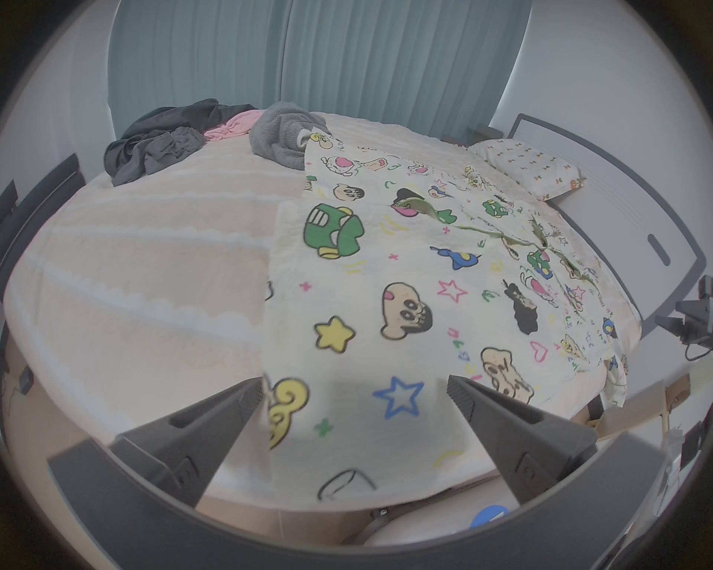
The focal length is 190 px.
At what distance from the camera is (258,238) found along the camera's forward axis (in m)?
0.150

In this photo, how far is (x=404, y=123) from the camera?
121.0 cm

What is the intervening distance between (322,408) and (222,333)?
70 mm

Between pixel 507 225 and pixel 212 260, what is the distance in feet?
1.307

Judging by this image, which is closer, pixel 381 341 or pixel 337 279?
pixel 381 341

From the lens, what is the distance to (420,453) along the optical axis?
7.8 cm

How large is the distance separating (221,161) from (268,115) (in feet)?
0.372

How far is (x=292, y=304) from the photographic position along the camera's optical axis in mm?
116

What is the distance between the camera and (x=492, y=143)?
88.3cm

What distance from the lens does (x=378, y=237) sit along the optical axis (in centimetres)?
15.8

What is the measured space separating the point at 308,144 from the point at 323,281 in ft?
0.873

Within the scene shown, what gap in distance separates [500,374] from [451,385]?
5.5 cm

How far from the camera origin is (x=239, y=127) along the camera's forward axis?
0.389 meters

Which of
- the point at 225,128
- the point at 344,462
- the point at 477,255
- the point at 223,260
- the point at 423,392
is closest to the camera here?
the point at 344,462

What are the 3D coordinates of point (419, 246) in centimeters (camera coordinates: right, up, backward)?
(5.7, 3.4, -16.4)

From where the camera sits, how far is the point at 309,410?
0.271ft

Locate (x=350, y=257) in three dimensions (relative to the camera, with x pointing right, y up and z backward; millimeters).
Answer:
(-4, 22, -149)

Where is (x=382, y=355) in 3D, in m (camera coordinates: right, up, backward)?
(0.015, -0.040, -0.106)

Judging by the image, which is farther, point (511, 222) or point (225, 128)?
point (225, 128)

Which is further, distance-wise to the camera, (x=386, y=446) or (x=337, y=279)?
(x=337, y=279)

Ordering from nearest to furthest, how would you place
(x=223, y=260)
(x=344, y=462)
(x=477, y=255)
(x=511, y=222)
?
(x=344, y=462)
(x=223, y=260)
(x=477, y=255)
(x=511, y=222)

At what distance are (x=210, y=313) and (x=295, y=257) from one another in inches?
2.77

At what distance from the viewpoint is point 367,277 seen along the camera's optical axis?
14.0cm
